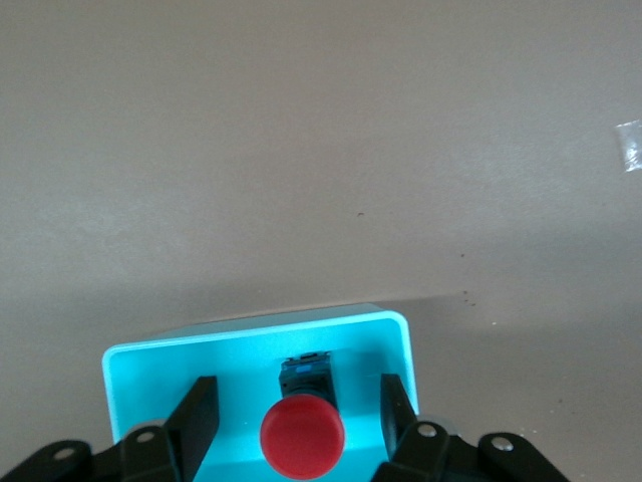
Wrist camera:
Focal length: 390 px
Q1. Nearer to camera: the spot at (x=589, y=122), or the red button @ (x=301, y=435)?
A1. The red button @ (x=301, y=435)

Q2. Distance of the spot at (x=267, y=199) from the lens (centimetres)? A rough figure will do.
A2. 25 cm

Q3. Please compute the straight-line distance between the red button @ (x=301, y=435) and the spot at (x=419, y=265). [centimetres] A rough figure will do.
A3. 12 cm

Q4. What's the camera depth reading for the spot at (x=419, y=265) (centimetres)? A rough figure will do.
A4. 24 cm

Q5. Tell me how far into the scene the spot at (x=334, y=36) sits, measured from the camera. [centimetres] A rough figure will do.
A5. 24 cm

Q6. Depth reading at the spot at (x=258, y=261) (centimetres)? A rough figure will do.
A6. 25 cm

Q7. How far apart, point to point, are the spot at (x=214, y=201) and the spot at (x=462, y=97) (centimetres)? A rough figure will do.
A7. 17 cm

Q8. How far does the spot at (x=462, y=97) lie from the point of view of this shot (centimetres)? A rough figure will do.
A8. 24 cm

